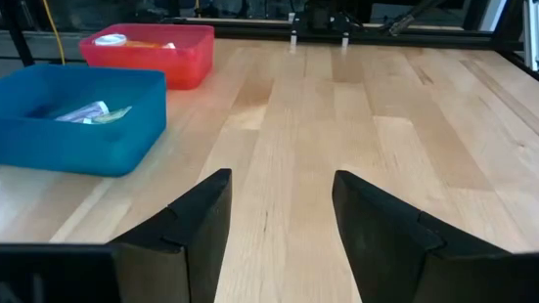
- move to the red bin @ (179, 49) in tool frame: 12.0 cm to the left, then 1.2 cm up, then 37.0 cm forward
